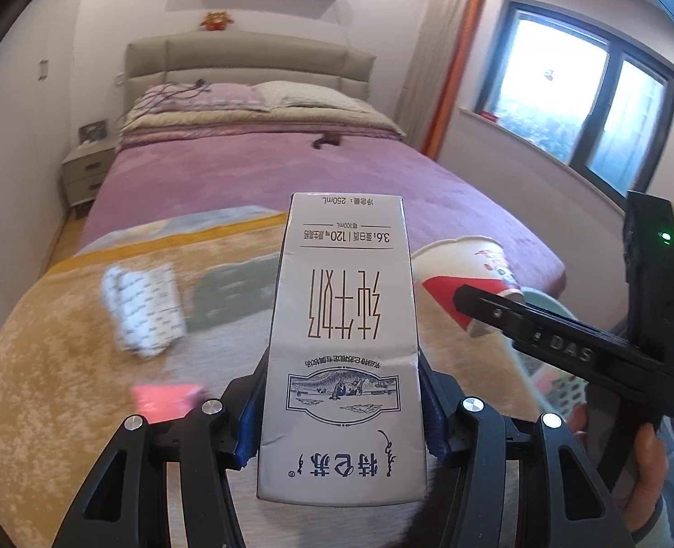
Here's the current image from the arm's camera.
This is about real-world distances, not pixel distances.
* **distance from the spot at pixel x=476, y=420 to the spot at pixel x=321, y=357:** 5.4 centimetres
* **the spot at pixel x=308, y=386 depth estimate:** 8.6 centimetres
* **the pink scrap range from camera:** 13.9 centimetres
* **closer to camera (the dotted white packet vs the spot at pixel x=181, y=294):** the dotted white packet
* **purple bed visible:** 1
